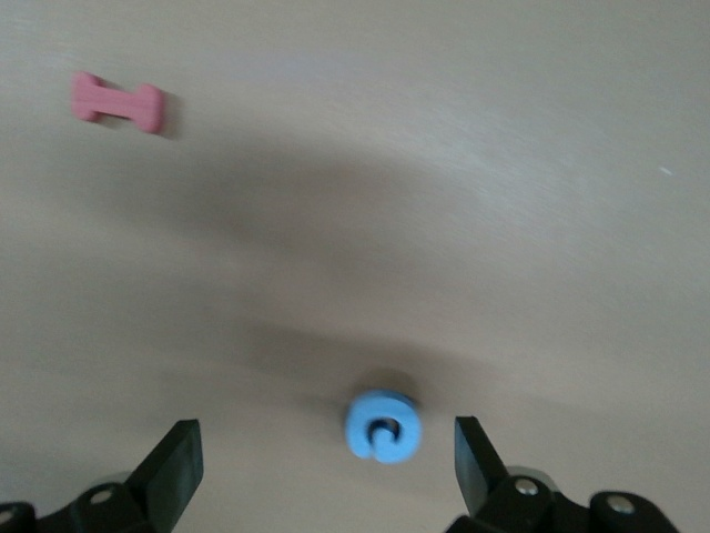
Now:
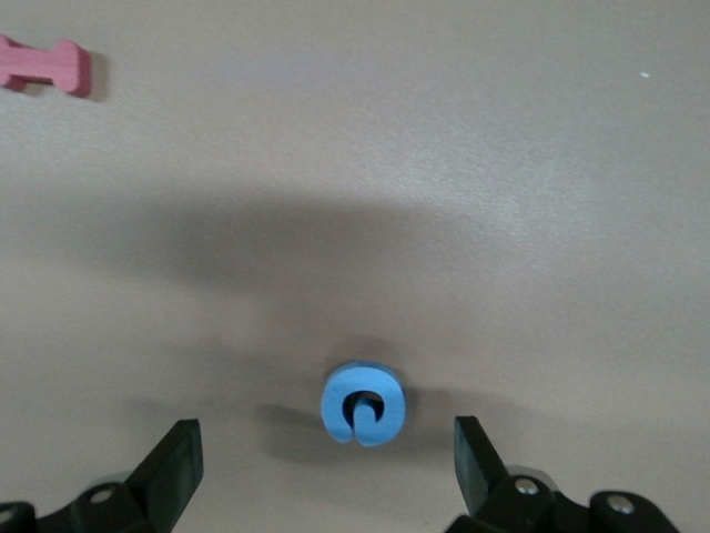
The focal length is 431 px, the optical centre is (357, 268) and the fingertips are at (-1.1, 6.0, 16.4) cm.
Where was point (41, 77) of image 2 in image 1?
[121, 115]
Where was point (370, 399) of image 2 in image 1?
[389, 425]
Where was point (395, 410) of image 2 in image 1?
[411, 434]
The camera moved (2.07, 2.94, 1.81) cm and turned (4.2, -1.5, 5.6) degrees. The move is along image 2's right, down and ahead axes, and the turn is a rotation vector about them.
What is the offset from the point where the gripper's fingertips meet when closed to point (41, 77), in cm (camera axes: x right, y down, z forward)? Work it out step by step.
In image 1: (121, 115)
Lens distortion: small
With the camera's turn undone = (121, 115) rotated by (-4.2, 1.5, -5.6) degrees = (128, 174)
Parallax in y = 174 − 77 = 97 px
Pixels from centre = 174 − 268 = -94 px
Depth = (focal length × move down − pixels from centre × move ahead) / parallax = (431 × 2.94 − (-94) × 1.81) / 97 = (1267.14 − (-170.14)) / 97 = 1437.28 / 97 = 14.8 cm
Right of the camera ≈ -11.0 cm
Down from the camera ≈ -6.6 cm
Offset = (right, down, depth) − fingertips = (-11.0, -6.6, 14.8) − (-1.1, 6.0, 16.4) = (-9.9, -12.6, -1.6) cm
Is that point where the fingertips would close? no
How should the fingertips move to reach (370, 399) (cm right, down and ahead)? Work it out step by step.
In image 1: (389, 425)
Lens distortion: small
With the camera's turn undone = (389, 425) rotated by (-4.2, 1.5, -5.6) degrees = (419, 458)
Parallax in y = 458 − 399 = 59 px
Pixels from centre = 458 − 268 = 190 px
Depth = (focal length × move down − pixels from centre × move ahead) / parallax = (431 × 2.94 − 190 × 1.81) / 59 = (1267.14 − 343.9) / 59 = 923.24 / 59 = 15.6 cm
Right of the camera = (x − centre x) × depth / focal length = (370 − 357) × 15.6 / 431 = 0.5 cm
Down from the camera = (y − centre y) × depth / focal length = (399 − 268) × 15.6 / 431 = 4.7 cm
Offset = (right, down, depth) − fingertips = (0.5, 4.7, 15.6) − (-1.1, 6.0, 16.4) = (1.6, -1.3, -0.8) cm
Is that point where the fingertips would close? maybe
